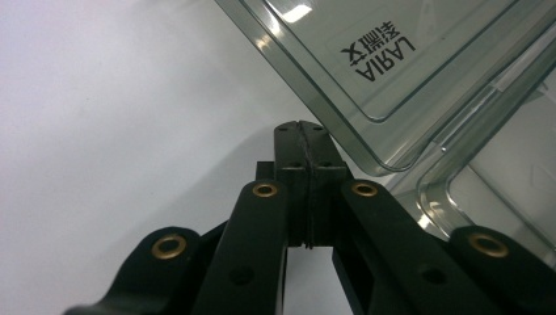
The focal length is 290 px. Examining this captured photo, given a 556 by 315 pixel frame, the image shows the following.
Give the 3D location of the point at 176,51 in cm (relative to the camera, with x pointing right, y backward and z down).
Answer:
(-4.3, -12.0, -4.5)

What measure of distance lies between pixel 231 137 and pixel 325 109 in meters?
0.038

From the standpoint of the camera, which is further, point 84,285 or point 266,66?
point 266,66

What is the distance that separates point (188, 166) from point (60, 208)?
1.74 inches

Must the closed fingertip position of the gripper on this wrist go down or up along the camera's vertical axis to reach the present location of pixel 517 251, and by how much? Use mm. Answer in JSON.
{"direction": "down", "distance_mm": 18}

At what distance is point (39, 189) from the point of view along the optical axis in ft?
0.319

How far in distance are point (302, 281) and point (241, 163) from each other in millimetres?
48

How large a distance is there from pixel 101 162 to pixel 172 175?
2.6 centimetres

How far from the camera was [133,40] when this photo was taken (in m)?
0.119

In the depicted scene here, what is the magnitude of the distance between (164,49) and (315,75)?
6.4cm

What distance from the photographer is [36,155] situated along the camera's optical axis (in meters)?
0.101

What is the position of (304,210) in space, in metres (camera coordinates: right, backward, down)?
(0.008, -0.085, 0.016)

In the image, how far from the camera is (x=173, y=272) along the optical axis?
0.055 meters

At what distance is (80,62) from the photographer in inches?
4.46

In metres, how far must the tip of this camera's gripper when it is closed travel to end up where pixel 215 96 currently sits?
0.045

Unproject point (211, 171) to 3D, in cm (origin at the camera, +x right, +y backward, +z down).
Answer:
(-2.5, -10.7, 0.5)

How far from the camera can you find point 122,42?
118mm

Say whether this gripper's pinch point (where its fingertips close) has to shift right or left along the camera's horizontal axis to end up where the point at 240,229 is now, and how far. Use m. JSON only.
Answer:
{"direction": "left", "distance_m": 0.018}

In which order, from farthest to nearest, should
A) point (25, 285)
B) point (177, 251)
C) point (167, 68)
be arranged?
point (167, 68) → point (25, 285) → point (177, 251)

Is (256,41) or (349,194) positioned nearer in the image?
(349,194)

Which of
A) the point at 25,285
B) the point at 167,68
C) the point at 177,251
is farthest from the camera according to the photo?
the point at 167,68

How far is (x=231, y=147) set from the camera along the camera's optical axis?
0.111 metres

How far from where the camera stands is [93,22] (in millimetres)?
119

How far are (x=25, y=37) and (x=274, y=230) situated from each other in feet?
0.423

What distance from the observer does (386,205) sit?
72mm

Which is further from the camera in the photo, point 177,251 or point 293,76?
point 293,76

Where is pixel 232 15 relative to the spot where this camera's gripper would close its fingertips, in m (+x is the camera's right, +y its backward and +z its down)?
(-0.030, -0.017, -0.066)
